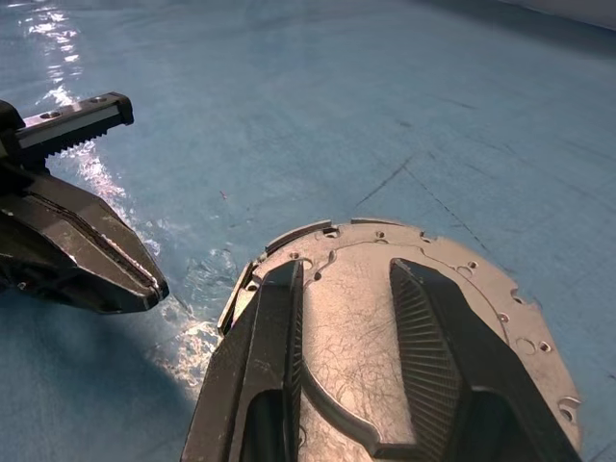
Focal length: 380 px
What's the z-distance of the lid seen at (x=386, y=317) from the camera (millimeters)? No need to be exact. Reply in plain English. It's roughly 99 mm from the lens.
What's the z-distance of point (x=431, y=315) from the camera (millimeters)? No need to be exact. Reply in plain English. It's roughly 76 mm from the lens.
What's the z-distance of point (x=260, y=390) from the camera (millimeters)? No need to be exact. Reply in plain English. It's roughly 60 mm from the lens.
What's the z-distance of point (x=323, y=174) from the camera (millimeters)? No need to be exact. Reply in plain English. It's roughly 230 mm from the lens.
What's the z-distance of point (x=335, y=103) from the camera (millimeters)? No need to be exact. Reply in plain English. It's roughly 301 mm from the lens.
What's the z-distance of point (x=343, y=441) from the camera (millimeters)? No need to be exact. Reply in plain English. It's roughly 81 mm from the lens.
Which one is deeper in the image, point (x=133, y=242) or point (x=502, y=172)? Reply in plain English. The more distant is point (x=502, y=172).
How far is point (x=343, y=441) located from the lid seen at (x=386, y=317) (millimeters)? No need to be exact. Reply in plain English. 32 mm
